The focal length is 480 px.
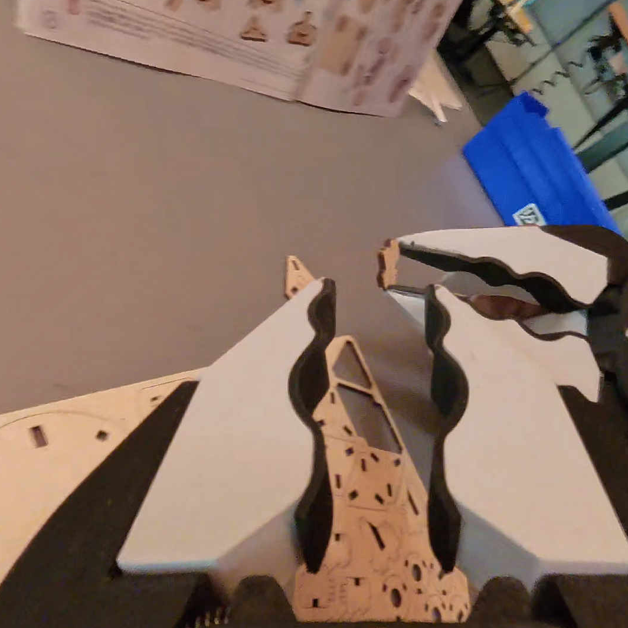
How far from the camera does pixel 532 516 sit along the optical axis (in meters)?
0.063

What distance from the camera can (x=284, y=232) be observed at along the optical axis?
276mm

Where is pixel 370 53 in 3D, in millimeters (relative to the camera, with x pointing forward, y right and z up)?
(383, 49, 204)

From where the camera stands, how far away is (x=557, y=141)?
72.0 cm

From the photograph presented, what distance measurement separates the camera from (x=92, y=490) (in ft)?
0.257

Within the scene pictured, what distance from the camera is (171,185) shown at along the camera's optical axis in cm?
23.4

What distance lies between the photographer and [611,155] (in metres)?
1.619

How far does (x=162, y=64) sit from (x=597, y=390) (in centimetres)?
26.6

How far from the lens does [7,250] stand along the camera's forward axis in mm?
171

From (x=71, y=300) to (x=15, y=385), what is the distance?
35 mm

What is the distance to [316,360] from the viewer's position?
4.10 inches

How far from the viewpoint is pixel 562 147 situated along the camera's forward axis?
2.353 feet

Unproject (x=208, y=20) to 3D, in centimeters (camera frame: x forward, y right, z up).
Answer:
(27.3, -5.2, 15.4)

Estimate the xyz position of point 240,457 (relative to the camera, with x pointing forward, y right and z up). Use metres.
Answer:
(0.080, -0.011, -0.024)
